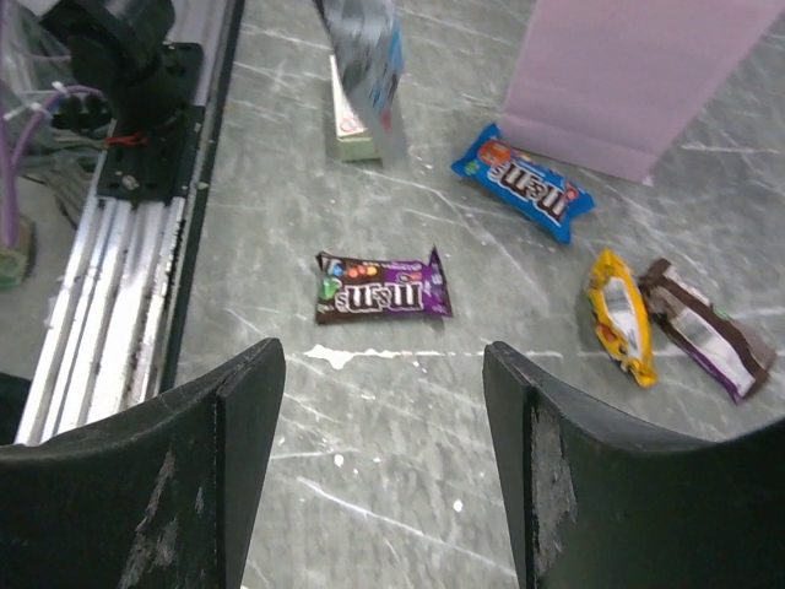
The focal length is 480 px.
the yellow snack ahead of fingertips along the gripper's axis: 13.5 cm
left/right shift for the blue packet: 12.2 cm right
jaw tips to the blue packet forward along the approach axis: 27.0 cm
